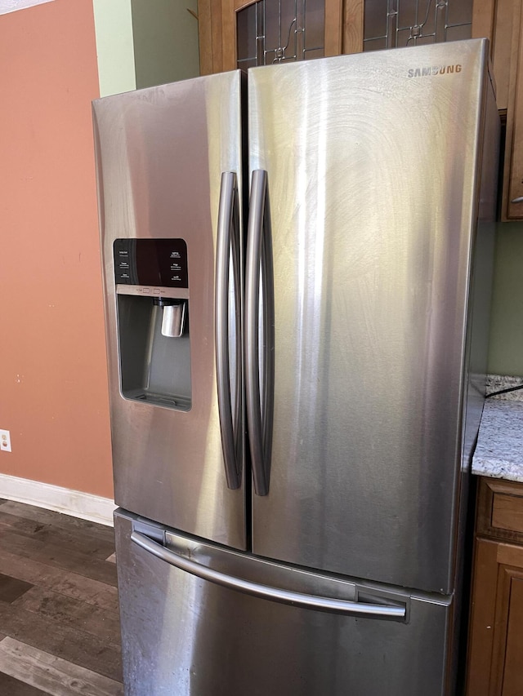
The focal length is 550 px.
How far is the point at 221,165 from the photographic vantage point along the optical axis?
1.20 m

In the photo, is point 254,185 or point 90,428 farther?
point 90,428

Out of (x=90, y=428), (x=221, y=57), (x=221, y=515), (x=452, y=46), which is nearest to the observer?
(x=452, y=46)

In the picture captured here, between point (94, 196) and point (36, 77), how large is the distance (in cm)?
64

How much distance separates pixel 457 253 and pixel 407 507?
54 cm

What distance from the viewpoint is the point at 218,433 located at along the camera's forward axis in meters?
1.32

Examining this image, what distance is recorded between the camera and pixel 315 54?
1761 mm

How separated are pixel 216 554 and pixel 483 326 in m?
0.93

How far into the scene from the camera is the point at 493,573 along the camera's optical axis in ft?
4.37

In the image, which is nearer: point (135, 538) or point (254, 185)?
point (254, 185)

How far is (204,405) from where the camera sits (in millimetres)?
1328

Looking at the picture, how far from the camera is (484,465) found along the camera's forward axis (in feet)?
4.21

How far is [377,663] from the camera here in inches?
49.7

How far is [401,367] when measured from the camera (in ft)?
3.66

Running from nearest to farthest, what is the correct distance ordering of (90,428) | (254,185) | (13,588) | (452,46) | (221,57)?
(452,46)
(254,185)
(221,57)
(13,588)
(90,428)

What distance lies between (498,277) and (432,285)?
954 mm

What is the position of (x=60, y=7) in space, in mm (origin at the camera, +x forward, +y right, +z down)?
(2451, -897, -1518)

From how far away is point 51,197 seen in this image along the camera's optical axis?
105 inches

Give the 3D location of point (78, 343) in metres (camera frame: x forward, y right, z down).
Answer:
(2.76, -0.92, -0.02)

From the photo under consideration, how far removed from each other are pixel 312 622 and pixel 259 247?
883 millimetres

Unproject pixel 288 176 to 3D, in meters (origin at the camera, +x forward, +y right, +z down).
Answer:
(1.13, 0.06, -0.35)

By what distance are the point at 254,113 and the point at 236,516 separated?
928 millimetres
